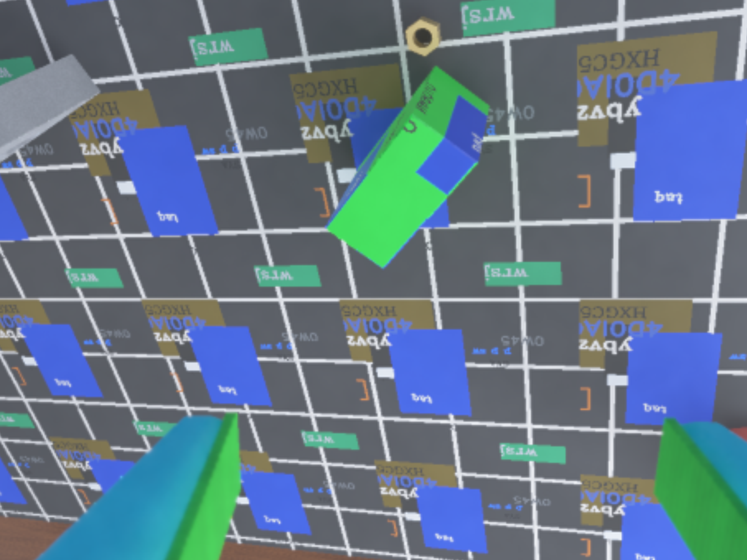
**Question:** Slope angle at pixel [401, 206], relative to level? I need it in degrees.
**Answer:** 0

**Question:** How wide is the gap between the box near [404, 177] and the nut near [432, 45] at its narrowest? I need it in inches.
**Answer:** 0.3

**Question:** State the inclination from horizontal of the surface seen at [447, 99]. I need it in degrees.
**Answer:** 90

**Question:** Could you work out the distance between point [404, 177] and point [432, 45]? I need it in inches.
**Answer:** 3.1

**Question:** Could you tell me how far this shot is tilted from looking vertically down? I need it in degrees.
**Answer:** 37

